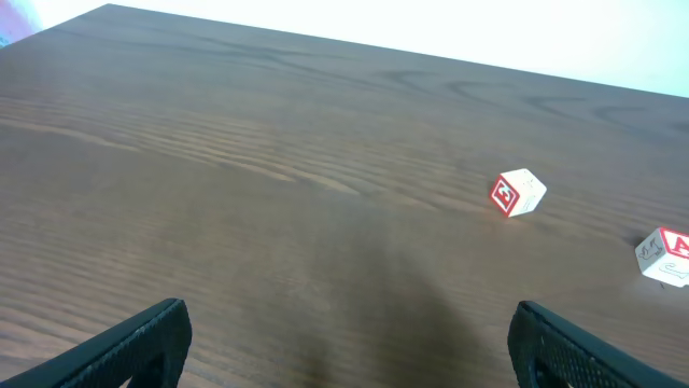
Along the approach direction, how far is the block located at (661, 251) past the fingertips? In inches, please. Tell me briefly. Roughly 6.1 in ahead of the tips.
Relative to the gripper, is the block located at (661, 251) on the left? No
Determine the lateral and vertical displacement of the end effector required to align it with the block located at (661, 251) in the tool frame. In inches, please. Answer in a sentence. The gripper should go 9.8 in to the right and 3.5 in down.
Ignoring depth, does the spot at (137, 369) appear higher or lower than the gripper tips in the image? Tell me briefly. In the image, the spot at (137, 369) appears lower than the gripper tips.
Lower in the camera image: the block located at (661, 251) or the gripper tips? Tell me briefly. The gripper tips are lower in the camera image.
